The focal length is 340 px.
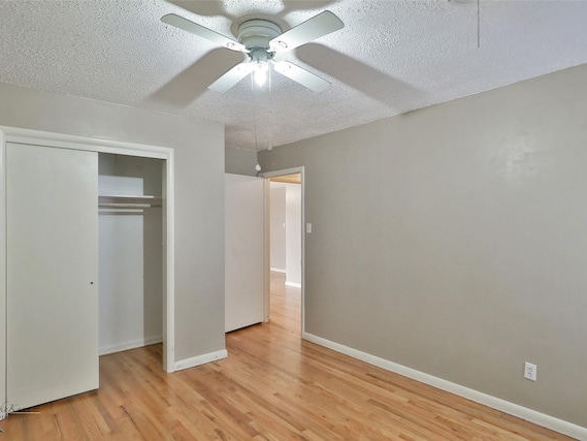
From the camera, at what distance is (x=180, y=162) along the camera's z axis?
3337 millimetres

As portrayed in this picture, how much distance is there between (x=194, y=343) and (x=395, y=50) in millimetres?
3098

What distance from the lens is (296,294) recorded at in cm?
668

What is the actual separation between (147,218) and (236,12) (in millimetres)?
2958

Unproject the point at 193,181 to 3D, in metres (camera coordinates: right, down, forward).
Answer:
(-1.02, -0.40, 3.42)

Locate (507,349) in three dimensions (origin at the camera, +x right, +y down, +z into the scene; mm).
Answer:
(1634, 988, 2652)

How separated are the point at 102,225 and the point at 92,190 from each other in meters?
1.00

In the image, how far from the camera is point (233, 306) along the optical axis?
4492 millimetres

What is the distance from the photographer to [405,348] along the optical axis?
327 cm

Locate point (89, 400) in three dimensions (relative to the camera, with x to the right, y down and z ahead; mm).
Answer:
(-1676, 1471, 2746)

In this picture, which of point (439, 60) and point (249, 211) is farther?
point (249, 211)

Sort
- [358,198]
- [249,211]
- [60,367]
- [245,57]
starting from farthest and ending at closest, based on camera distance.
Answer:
[249,211]
[358,198]
[60,367]
[245,57]

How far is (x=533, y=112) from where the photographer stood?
254 centimetres

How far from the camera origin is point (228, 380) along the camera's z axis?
3.09 m

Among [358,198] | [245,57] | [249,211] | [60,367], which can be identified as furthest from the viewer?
[249,211]

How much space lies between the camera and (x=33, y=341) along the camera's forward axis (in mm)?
2598

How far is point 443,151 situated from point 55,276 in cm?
343

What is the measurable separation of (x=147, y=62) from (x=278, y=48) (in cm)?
97

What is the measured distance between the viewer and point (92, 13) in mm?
1664

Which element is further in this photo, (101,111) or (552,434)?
(101,111)

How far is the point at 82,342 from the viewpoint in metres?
2.82

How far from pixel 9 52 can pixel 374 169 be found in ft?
9.96

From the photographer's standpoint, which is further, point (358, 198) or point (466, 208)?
point (358, 198)
